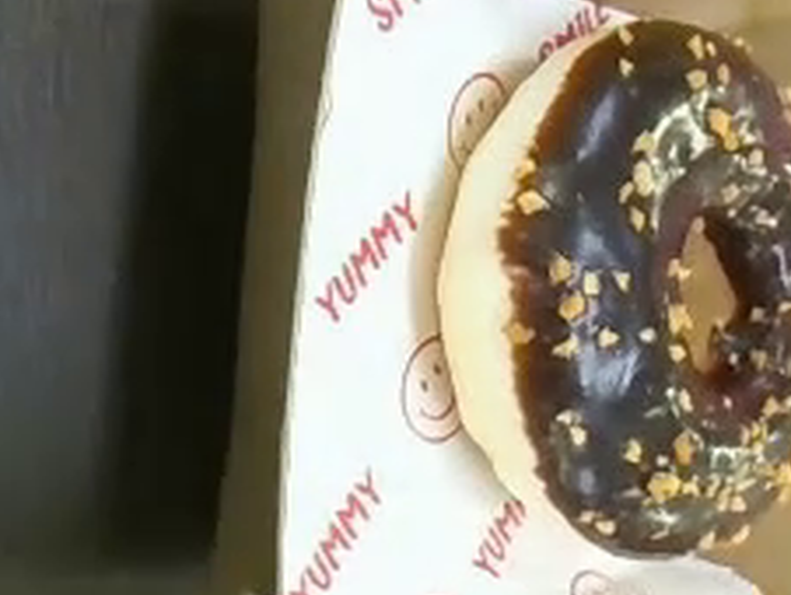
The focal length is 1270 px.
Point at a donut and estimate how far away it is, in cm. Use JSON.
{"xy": [649, 166], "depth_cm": 18.2}
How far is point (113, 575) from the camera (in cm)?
21.0
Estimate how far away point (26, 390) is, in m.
0.196
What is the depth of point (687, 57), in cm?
18.5
